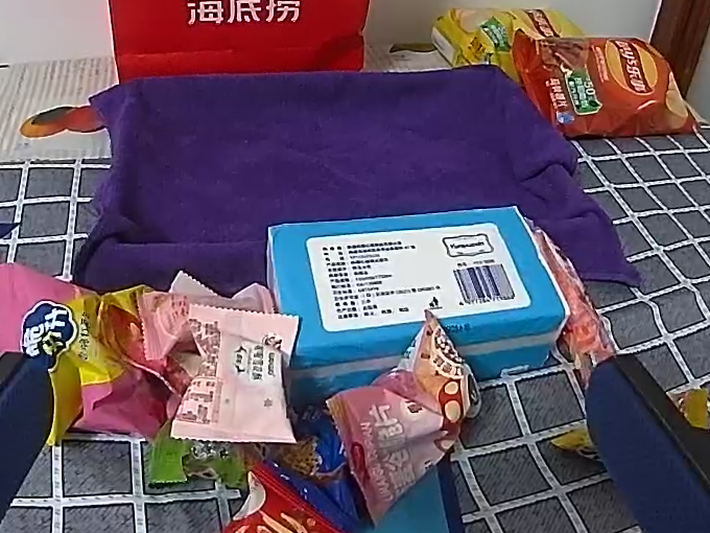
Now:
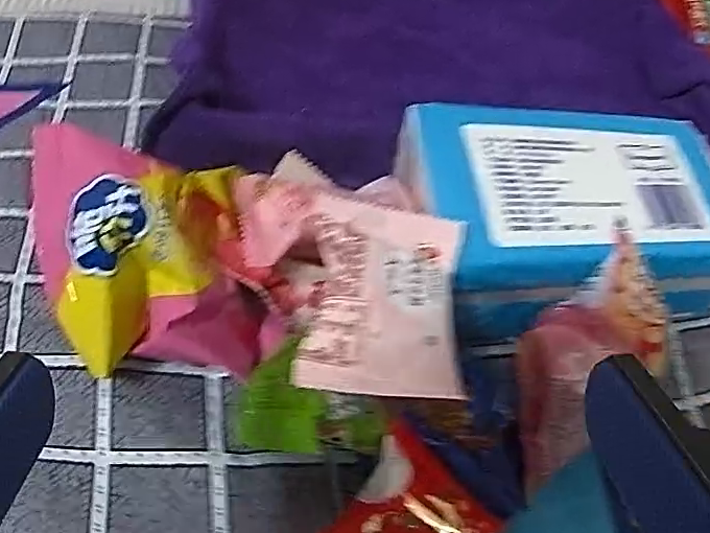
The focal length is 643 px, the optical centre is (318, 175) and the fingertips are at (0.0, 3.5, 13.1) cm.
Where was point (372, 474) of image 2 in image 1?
[245, 502]
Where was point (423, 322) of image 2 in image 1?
[263, 390]
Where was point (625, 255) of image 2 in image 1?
[431, 329]
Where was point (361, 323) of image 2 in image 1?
[215, 393]
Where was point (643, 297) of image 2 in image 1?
[445, 360]
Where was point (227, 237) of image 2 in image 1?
[135, 339]
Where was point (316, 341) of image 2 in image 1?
[186, 407]
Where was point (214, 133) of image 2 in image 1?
[125, 262]
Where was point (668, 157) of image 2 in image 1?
[487, 242]
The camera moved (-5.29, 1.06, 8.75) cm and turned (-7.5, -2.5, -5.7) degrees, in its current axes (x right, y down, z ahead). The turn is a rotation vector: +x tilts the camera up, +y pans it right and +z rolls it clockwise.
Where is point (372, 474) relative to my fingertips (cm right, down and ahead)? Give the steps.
Same point in image 1: (245, 502)
Lens distortion: too large to triangulate
Depth ~ 19.5 cm
Right of the camera ~ 1.8 cm
Down from the camera ~ 9.9 cm
Offset = (right, down, depth) - fingertips = (1.8, 9.9, 19.5) - (0.0, 3.5, 13.1) = (1.8, 6.4, 6.4) cm
Between the fingers? no
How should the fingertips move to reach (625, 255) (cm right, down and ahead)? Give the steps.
Same point in image 1: (431, 329)
Lens distortion: too large to triangulate
Depth ~ 21.9 cm
Right of the camera ~ 11.5 cm
Down from the camera ~ 3.0 cm
Offset = (right, down, depth) - fingertips = (11.5, 3.0, 21.9) - (0.0, 3.5, 13.1) = (11.5, -0.5, 8.8) cm
Between the fingers? no
